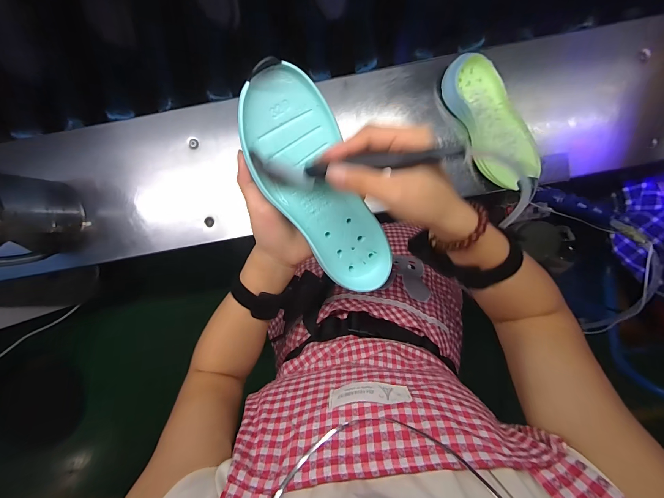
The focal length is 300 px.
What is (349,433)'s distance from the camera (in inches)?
8.46

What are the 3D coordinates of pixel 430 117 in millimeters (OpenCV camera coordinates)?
(171, -228, 514)

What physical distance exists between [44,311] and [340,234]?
50.78 inches

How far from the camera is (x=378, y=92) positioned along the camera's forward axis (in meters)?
0.505

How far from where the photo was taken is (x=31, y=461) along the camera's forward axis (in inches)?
59.65

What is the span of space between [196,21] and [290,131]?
0.437 m

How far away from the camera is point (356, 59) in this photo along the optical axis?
1.798 feet

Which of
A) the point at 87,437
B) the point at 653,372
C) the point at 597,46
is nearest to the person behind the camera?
the point at 597,46

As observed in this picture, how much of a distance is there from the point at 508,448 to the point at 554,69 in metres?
0.609

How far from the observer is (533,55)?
20.46 inches

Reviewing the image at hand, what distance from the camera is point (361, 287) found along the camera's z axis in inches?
11.89

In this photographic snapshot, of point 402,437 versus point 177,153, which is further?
point 177,153

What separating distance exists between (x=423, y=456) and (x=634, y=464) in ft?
0.402

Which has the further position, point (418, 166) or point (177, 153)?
point (177, 153)

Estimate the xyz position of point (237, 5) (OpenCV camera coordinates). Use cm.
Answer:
(-16.5, -42.5, 51.9)

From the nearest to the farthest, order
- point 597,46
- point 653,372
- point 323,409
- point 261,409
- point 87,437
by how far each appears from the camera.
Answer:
point 323,409, point 261,409, point 597,46, point 653,372, point 87,437

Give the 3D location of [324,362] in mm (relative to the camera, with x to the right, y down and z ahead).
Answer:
(-9, 132, 345)

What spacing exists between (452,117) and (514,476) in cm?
50.1

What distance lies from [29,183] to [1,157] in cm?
13.1

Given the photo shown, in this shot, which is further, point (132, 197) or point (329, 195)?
point (132, 197)

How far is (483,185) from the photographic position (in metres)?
0.509

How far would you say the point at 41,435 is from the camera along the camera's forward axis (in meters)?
1.511

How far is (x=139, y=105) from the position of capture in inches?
22.32
